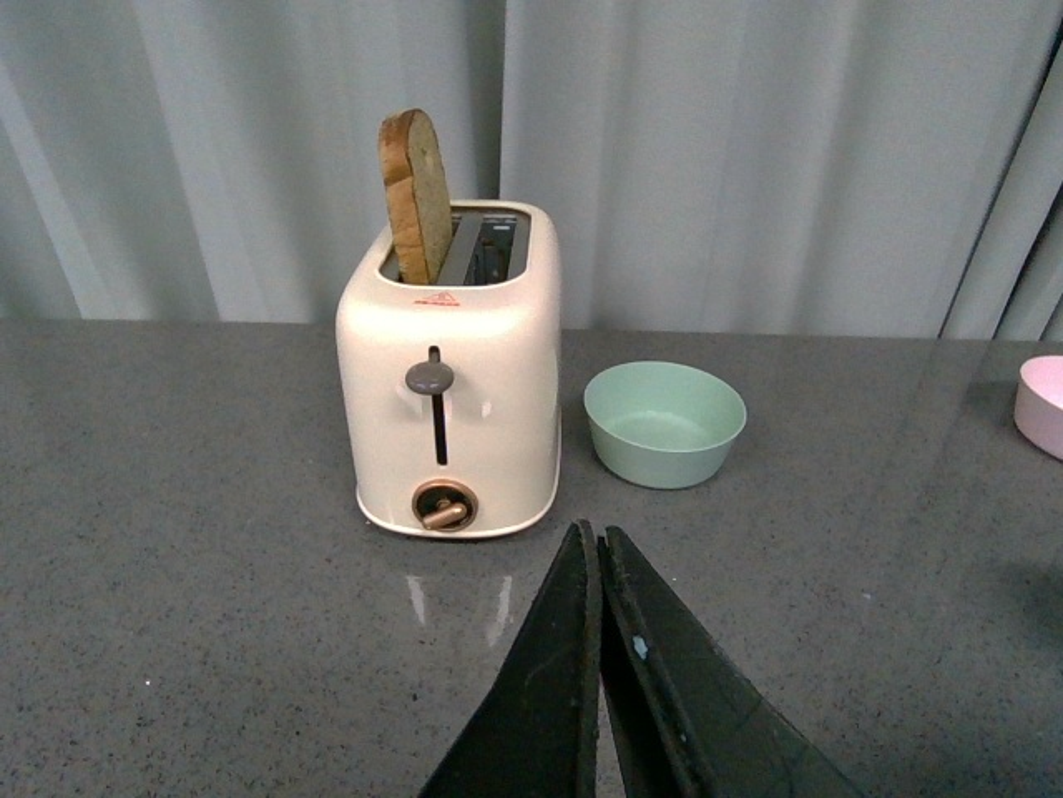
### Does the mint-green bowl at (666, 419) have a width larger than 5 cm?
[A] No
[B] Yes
B

